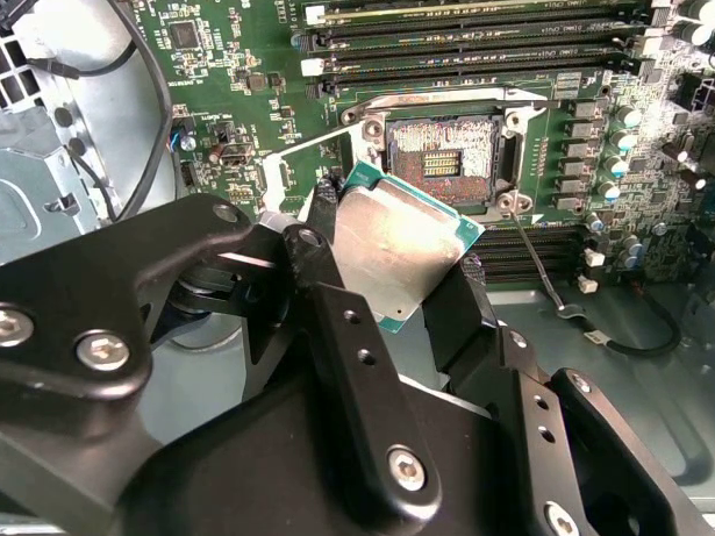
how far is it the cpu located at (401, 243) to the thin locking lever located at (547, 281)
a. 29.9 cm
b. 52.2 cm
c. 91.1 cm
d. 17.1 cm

d. 17.1 cm

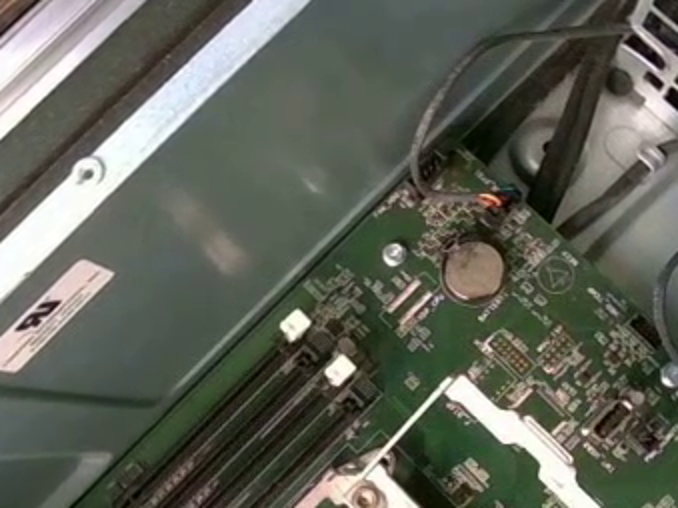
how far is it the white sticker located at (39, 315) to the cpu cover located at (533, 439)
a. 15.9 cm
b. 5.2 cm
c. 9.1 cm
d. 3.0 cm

a. 15.9 cm

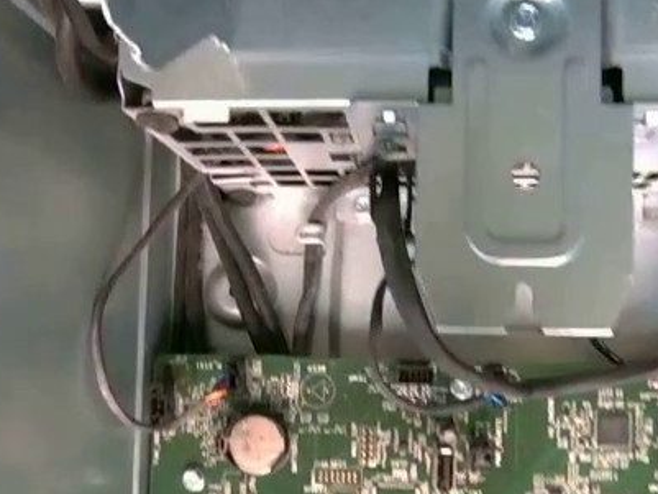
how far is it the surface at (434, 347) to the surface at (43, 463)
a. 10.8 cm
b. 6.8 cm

a. 10.8 cm

